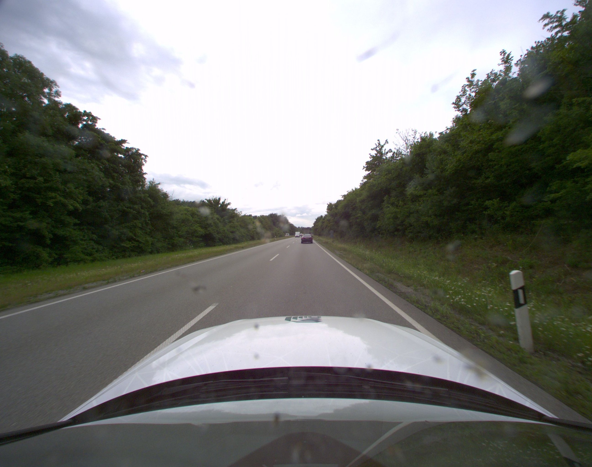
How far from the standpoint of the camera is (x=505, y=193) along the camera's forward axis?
30.9ft

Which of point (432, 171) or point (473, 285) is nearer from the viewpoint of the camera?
point (473, 285)

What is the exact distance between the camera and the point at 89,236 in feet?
57.5

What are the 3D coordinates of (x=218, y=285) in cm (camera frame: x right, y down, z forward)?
(-248, 158, 668)

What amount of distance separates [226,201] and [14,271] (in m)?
45.7

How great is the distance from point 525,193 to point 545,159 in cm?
201

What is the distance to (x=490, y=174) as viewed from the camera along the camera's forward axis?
9030 millimetres

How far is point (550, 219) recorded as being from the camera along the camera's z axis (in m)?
7.20

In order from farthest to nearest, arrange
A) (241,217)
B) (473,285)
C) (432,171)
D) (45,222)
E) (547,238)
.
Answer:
(241,217), (45,222), (432,171), (547,238), (473,285)

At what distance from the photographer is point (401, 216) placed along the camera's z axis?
15.4 meters

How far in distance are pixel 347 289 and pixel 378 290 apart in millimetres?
798

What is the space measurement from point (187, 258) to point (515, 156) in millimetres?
17208

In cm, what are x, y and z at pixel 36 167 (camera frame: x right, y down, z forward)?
(-1608, -393, 1353)

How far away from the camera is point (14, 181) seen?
12.6 meters

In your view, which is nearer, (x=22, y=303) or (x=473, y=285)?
(x=22, y=303)

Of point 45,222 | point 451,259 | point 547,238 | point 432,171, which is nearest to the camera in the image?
point 547,238

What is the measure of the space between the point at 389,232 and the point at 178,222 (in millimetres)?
28446

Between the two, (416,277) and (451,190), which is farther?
(451,190)

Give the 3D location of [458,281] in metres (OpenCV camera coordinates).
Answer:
(4.01, 1.23, 5.61)

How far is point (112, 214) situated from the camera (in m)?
19.3

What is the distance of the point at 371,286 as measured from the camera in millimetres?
6145

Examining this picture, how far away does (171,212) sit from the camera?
1090 inches

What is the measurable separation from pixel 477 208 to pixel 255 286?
39.0ft
